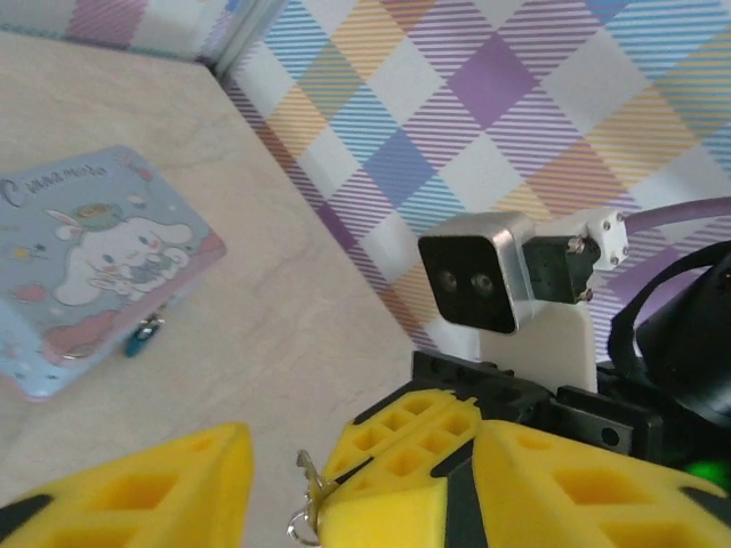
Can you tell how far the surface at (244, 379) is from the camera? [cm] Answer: about 42.6 cm
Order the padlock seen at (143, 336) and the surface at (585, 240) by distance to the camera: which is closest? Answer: the surface at (585, 240)
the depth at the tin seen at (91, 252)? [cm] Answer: about 30.6 cm
